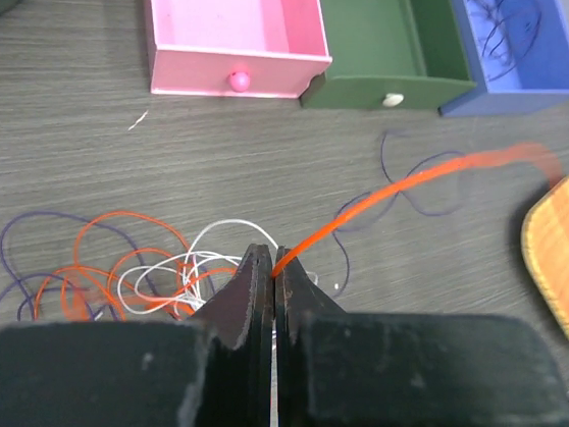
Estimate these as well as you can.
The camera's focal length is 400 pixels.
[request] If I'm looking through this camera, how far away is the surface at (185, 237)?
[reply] Maybe 0.347 metres.
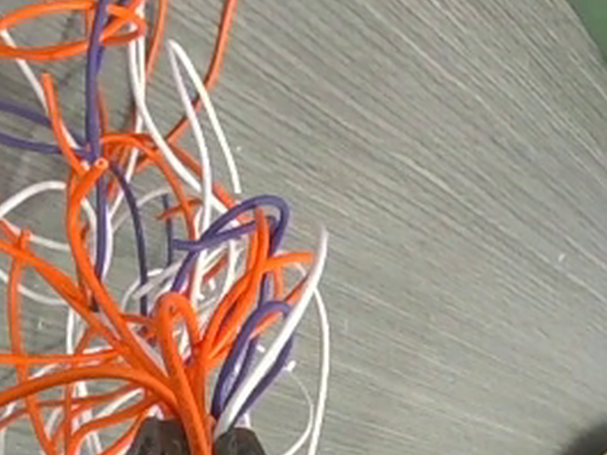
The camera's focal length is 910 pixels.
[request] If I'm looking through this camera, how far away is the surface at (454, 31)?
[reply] Maybe 0.350 metres.
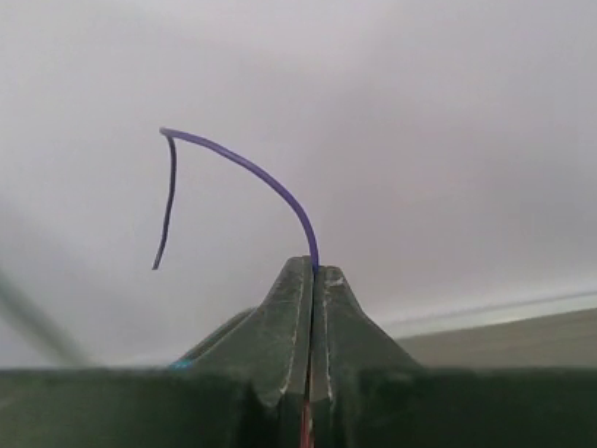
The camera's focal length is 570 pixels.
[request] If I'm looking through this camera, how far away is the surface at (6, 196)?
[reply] Maybe 0.794 metres.
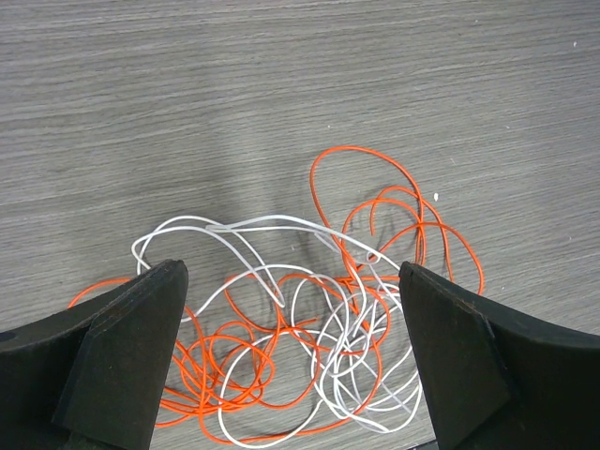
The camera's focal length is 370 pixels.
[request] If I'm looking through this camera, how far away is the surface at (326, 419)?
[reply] Maybe 0.264 metres.
